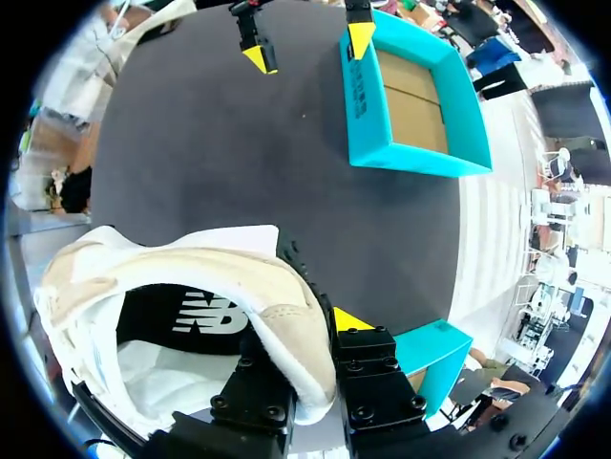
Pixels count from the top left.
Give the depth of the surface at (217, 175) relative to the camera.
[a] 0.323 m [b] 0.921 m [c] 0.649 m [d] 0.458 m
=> [a] 0.323 m
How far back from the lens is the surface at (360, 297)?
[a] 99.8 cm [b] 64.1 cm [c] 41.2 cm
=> [c] 41.2 cm
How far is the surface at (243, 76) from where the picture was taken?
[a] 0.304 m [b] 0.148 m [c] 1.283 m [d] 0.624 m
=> [a] 0.304 m
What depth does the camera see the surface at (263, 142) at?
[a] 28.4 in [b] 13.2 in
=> [b] 13.2 in
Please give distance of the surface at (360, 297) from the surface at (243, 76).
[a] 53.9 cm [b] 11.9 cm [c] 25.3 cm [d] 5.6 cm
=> [a] 53.9 cm
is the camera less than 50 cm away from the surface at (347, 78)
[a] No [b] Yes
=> [b] Yes
